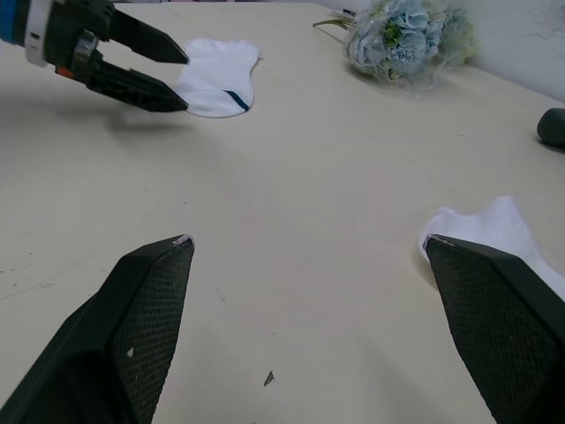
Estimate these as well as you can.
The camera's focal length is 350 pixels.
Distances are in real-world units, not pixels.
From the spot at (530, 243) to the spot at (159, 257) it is 24.9 cm.
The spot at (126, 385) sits 6.1 cm from the camera.
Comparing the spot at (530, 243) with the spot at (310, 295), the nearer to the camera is the spot at (310, 295).
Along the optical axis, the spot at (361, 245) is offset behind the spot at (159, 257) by 14.3 cm.
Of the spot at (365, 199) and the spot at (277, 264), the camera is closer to the spot at (277, 264).
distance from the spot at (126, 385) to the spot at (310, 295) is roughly 13.3 cm
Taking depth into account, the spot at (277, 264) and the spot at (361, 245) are 5.8 cm apart.
